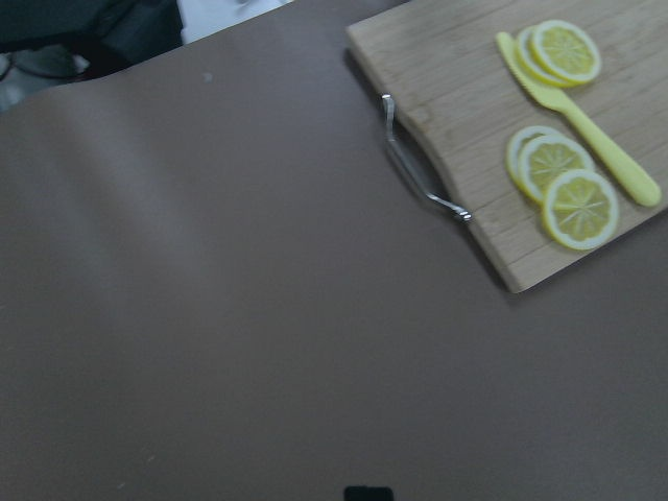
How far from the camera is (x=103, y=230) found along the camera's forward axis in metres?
0.345

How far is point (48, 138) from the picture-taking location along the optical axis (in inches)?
14.17

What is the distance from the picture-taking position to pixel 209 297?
0.338 metres

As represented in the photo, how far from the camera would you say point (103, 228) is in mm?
345

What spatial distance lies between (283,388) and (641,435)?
24.9 centimetres

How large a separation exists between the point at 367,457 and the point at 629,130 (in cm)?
31.5

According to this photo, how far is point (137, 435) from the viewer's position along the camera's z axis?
0.311m

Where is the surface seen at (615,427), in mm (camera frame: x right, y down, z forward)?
(194, 120, 334)

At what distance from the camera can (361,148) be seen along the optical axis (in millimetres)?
375

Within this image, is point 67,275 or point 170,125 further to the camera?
point 170,125

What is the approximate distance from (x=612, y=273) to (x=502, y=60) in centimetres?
18.6

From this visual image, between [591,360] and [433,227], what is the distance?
5.75 inches

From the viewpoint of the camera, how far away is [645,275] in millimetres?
365

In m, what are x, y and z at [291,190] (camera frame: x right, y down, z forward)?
(-0.032, -0.047, 0.363)

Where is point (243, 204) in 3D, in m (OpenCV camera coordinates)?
(-0.067, -0.036, 0.358)

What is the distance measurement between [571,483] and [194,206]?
0.322m

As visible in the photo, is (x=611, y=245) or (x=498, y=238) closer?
(x=498, y=238)

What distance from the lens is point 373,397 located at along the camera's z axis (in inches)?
12.90

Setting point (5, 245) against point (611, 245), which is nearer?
point (5, 245)

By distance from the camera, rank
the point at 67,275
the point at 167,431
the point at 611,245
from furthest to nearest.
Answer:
1. the point at 611,245
2. the point at 67,275
3. the point at 167,431

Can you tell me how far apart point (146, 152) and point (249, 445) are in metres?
0.222

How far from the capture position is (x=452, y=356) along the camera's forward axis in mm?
338

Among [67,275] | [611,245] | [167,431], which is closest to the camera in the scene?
[167,431]
